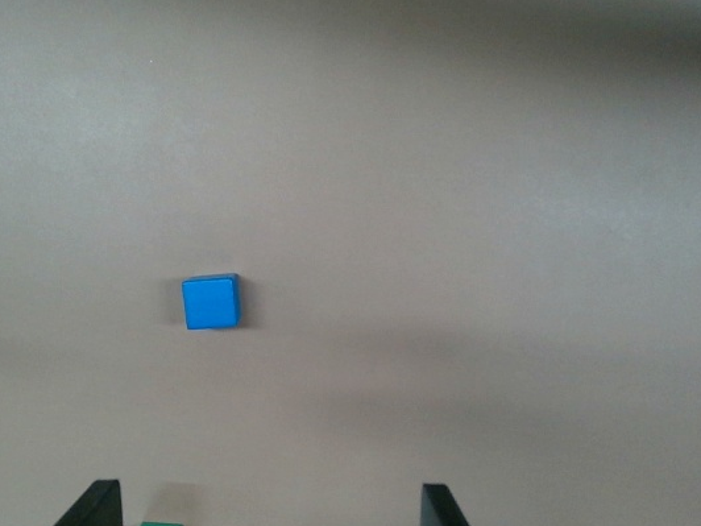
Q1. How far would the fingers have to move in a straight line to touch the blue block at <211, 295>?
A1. about 35.6 centimeters

